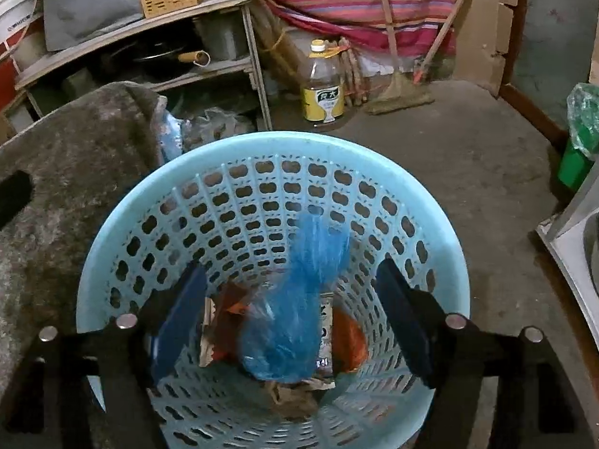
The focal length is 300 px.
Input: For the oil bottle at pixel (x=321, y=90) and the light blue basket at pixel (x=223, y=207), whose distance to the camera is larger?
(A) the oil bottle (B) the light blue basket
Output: A
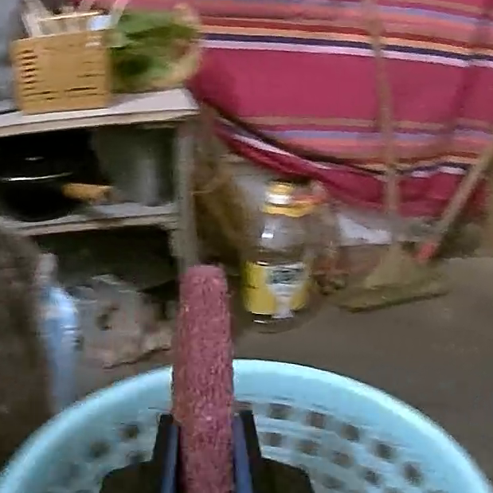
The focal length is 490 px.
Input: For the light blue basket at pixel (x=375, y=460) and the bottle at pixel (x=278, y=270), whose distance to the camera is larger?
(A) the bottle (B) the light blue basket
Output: A
